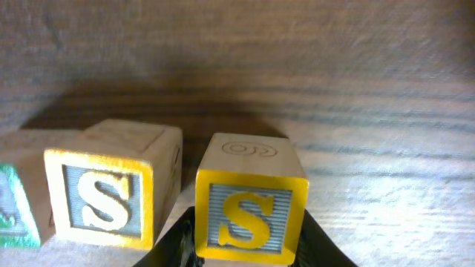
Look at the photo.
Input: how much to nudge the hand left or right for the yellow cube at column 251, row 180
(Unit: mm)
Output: 5 mm right.
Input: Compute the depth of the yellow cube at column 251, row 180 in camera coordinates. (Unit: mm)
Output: About 66 mm.
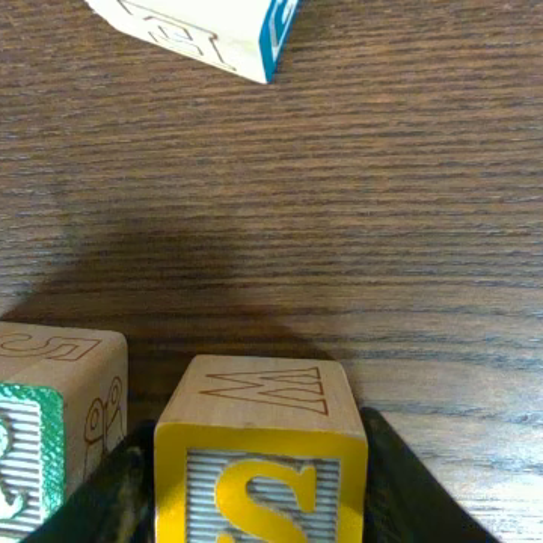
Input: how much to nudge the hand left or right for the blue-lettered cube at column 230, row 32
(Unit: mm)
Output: 1 mm left.
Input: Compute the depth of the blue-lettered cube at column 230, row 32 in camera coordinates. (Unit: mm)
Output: About 63 mm.
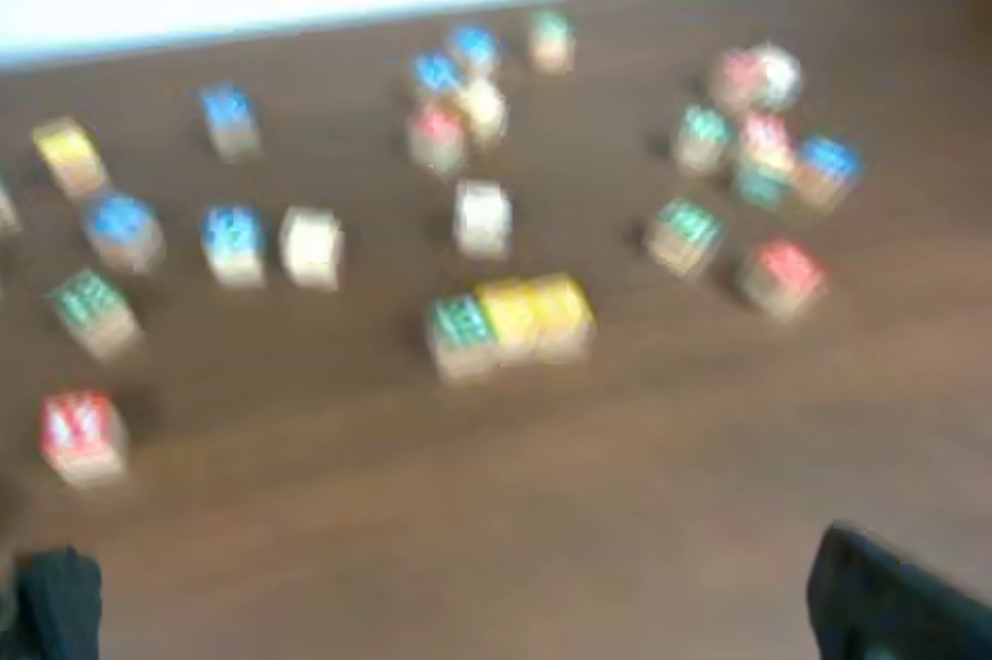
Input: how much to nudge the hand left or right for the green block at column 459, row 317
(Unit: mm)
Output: 15 mm right.
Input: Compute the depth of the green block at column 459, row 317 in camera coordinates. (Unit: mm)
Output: About 404 mm.
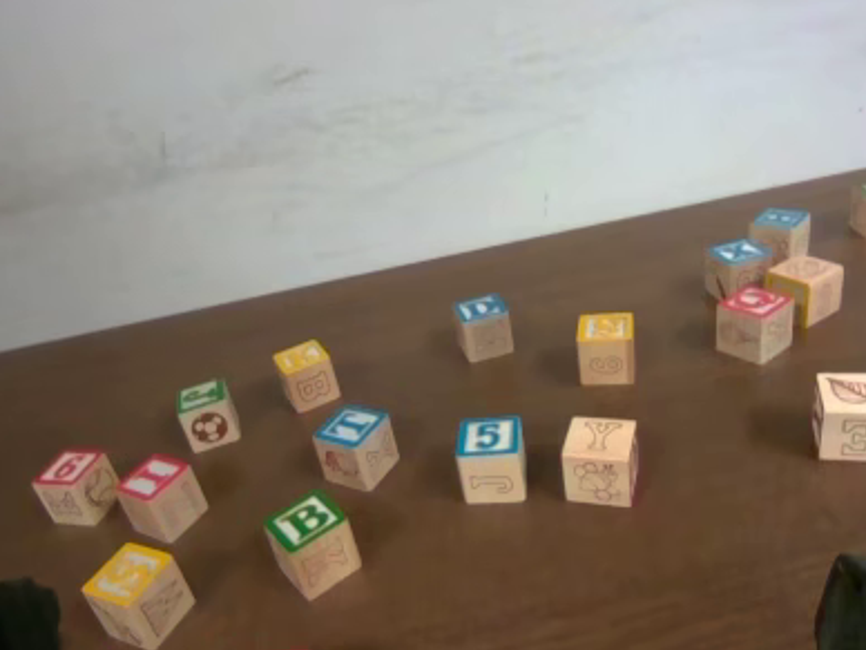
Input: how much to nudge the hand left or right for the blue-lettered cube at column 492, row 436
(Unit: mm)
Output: 37 mm right.
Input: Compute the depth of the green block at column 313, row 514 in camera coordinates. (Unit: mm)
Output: About 325 mm.
